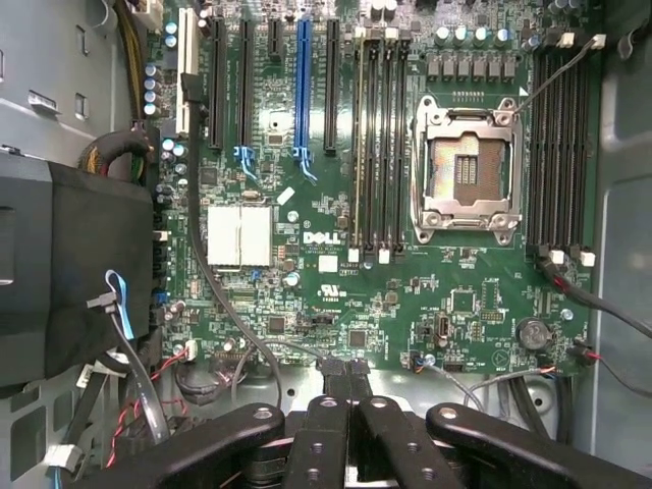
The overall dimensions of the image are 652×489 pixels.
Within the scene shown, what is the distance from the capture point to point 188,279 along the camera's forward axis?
0.293 metres

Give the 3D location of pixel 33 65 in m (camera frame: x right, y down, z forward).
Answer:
(-0.143, -0.090, 0.195)

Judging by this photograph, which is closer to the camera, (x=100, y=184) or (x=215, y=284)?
(x=100, y=184)

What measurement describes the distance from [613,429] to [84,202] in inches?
13.60

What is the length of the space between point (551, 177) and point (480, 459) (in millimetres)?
240

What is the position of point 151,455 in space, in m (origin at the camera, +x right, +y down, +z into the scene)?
(-0.036, 0.043, 0.082)

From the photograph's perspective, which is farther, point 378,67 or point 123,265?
point 378,67

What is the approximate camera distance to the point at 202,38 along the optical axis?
287mm

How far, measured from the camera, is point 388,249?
0.276 meters

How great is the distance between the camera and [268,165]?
0.940ft

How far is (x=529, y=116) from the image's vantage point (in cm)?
28.0

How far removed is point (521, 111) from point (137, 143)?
9.99 inches

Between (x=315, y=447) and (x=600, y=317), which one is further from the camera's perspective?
(x=600, y=317)

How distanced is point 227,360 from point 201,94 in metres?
0.187

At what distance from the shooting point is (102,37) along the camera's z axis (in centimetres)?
25.0

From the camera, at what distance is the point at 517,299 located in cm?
28.4

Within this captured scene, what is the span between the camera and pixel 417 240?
0.285m
